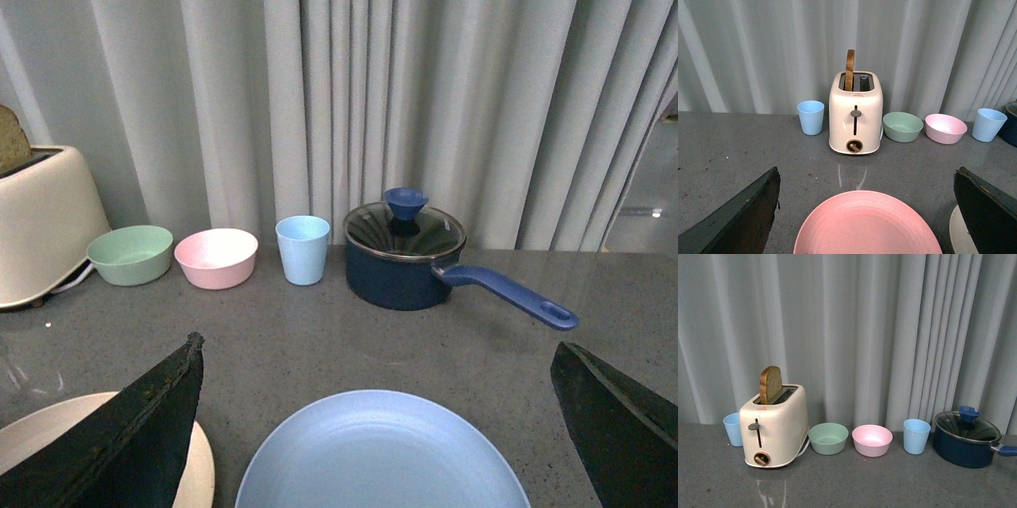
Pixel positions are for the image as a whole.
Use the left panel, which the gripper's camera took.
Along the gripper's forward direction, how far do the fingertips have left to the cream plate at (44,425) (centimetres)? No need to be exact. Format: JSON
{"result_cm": 17}
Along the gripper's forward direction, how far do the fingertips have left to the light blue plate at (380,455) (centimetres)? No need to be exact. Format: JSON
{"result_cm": 16}
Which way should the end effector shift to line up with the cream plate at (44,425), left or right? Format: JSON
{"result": "left"}
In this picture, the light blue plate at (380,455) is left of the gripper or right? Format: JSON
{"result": "right"}
